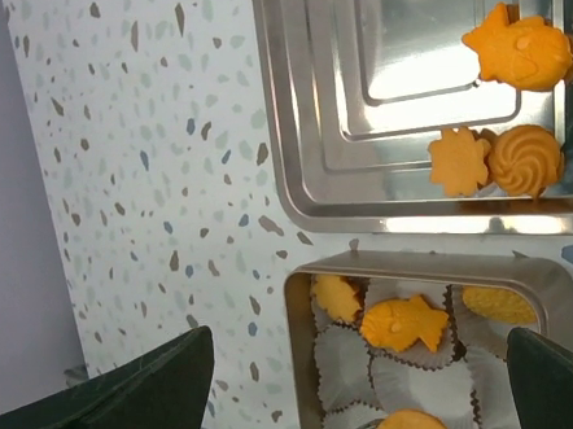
(1) Which piece, right or left, would the fish-shaped orange cookie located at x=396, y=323 land in if the picture were sliced top to bottom at a point between the swirl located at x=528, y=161 and the fish-shaped orange cookie?
Solution: Left
(2) In the camera view, does sliding the fish-shaped orange cookie away from the swirl mean moving it left or right?
Solution: Left
(3) Taking the top-left corner as the origin, which would have the maximum y pixel coordinate, the fish-shaped orange cookie or the swirl?
Solution: The fish-shaped orange cookie
(4) If y coordinates were measured upward from the bottom edge of the photo, which of the fish-shaped orange cookie or the swirl would have the smaller y?
Solution: The fish-shaped orange cookie
